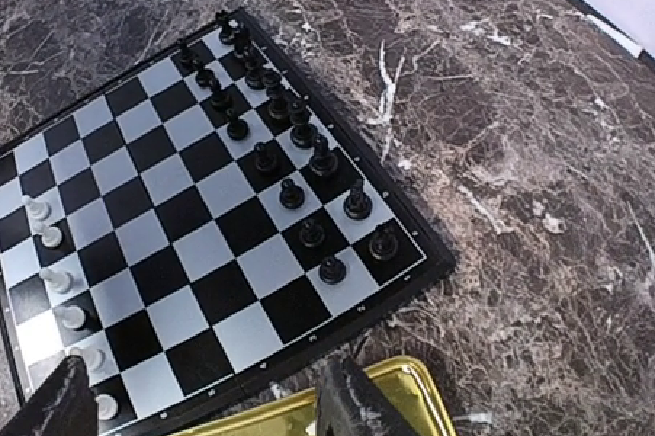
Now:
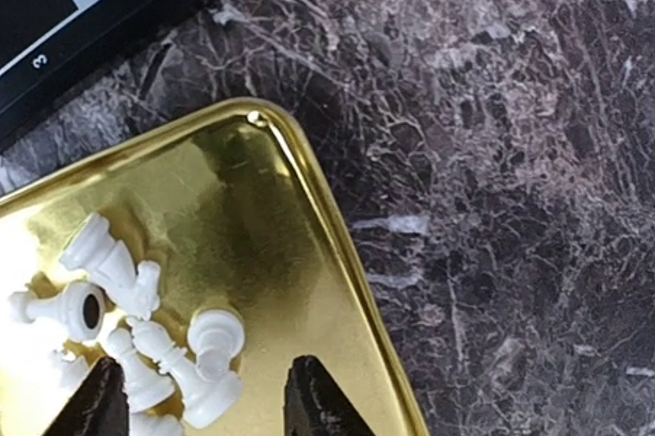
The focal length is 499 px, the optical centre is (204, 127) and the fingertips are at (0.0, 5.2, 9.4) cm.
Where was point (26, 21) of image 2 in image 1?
[306, 319]
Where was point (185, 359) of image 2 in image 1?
out of view
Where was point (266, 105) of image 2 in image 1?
[411, 360]
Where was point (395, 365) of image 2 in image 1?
out of view
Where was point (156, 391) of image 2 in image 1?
out of view
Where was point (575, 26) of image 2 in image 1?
[572, 308]
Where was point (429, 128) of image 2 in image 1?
[490, 370]
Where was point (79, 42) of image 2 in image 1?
[330, 332]
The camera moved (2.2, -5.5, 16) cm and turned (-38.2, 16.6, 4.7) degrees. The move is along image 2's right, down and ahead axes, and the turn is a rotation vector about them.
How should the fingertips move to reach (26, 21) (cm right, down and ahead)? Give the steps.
Same point in image 1: (306, 319)
Lens distortion: too large to triangulate
Estimated depth: about 11.8 cm
Right of the camera: about -4.5 cm
Down from the camera: about -2.7 cm
From the fingertips = (right, down, depth) - fingertips = (-4.5, -2.7, 11.8) - (0.0, 5.2, 9.4) = (-4.5, -7.9, 2.4) cm
Would closing now pinch that exact spot? no
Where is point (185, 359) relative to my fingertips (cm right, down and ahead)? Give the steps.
Same point in image 1: out of view, so can't triangulate
Estimated depth: about 12.8 cm
Right of the camera: about -0.5 cm
Down from the camera: about 6.4 cm
From the fingertips = (right, down, depth) - fingertips = (-0.5, 6.4, 12.8) - (0.0, 5.2, 9.4) = (-0.5, 1.2, 3.4) cm
Would closing now pinch that exact spot? no
